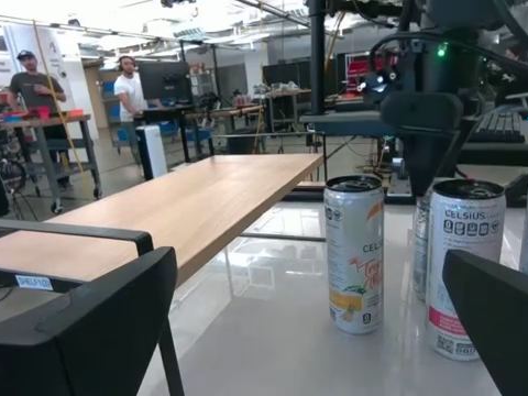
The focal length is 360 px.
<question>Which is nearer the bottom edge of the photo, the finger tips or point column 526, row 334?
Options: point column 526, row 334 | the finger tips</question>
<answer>point column 526, row 334</answer>
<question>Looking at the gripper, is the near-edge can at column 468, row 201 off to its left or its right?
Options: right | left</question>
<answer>right</answer>
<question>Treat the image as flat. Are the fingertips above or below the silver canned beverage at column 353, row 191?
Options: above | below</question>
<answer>below</answer>
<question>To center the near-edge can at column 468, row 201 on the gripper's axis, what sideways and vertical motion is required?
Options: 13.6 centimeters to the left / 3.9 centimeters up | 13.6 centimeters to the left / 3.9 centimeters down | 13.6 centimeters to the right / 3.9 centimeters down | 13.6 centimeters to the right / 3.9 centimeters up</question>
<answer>13.6 centimeters to the right / 3.9 centimeters down</answer>
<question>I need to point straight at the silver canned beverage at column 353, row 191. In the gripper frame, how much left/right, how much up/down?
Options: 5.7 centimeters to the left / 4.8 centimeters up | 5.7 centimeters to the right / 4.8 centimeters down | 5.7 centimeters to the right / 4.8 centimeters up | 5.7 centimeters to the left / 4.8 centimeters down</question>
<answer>5.7 centimeters to the right / 4.8 centimeters down</answer>
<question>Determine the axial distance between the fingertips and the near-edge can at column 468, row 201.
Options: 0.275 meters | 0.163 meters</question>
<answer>0.163 meters</answer>
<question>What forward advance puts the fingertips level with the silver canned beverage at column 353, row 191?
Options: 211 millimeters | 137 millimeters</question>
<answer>211 millimeters</answer>
